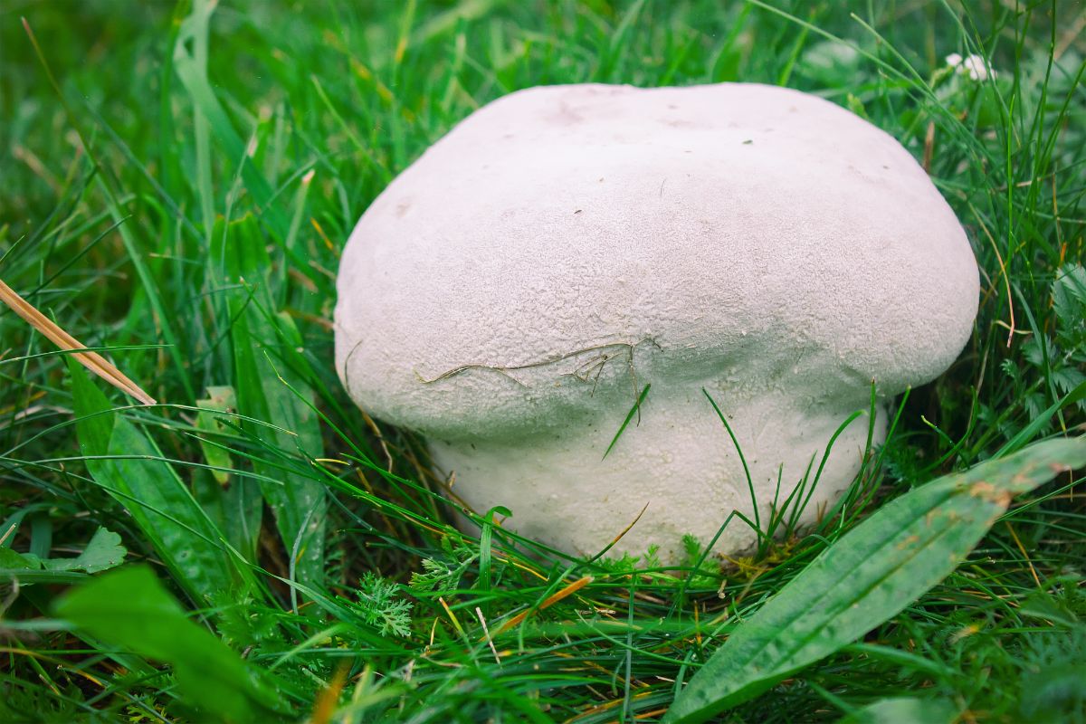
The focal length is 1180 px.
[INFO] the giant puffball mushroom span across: 16.0 cm
